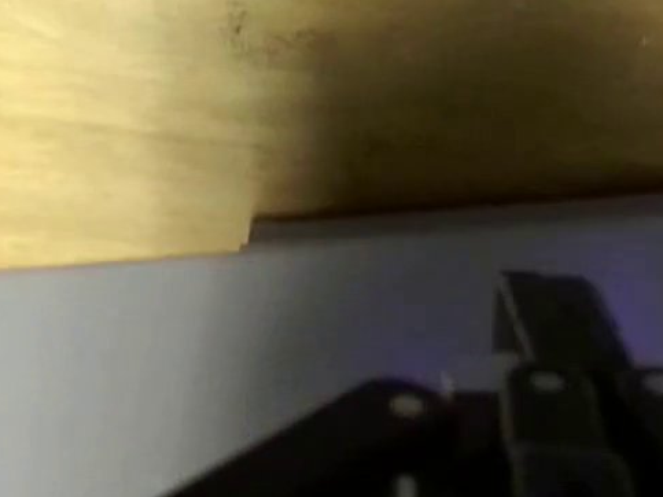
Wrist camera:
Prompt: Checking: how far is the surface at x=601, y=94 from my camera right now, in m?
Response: 0.608 m

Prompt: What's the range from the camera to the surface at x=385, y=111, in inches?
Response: 24.3 in

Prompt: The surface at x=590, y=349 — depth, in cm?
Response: 13.9 cm

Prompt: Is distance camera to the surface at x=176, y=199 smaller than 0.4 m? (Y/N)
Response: N

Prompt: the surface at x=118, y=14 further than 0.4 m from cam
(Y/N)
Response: Y

